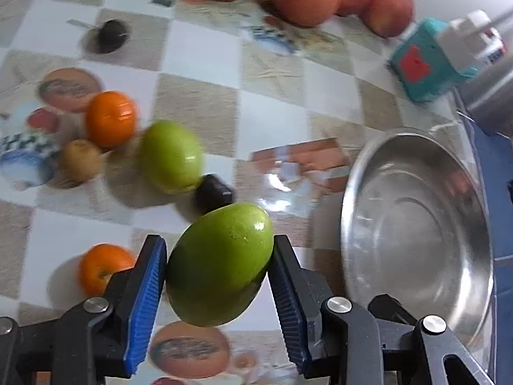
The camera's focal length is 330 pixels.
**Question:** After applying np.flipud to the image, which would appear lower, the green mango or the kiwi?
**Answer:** The kiwi

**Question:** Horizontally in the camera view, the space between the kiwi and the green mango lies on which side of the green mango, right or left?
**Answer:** Left

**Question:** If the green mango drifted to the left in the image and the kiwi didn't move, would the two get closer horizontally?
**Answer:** Yes

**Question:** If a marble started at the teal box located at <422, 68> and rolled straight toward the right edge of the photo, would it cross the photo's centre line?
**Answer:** No

